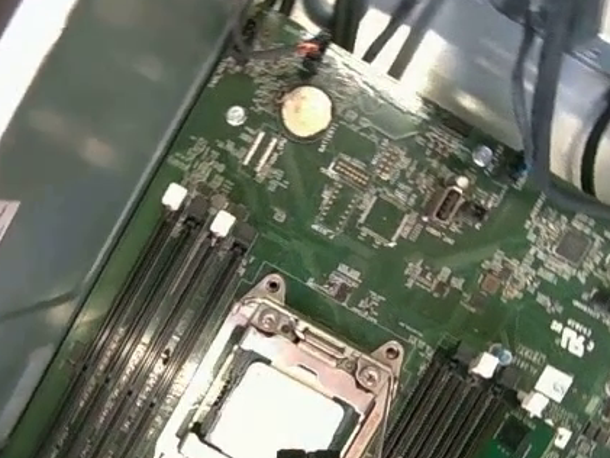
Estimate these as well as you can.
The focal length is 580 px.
[request] I'd like the distance from the camera to the point at (432, 44).
[reply] 0.251 m
[request] I'd like the distance from the camera to the point at (590, 177).
[reply] 0.244 m
[request] I'd like the distance from the camera to the lowered cpu cover near (315, 342).
[reply] 0.226 m
[request] I'd like the distance from the camera to the point at (34, 309).
[reply] 0.175 m
[request] I'd like the distance from the camera to the point at (274, 219).
[reply] 0.231 m
[request] I'd like the distance from the camera to the point at (57, 329).
[reply] 0.212 m
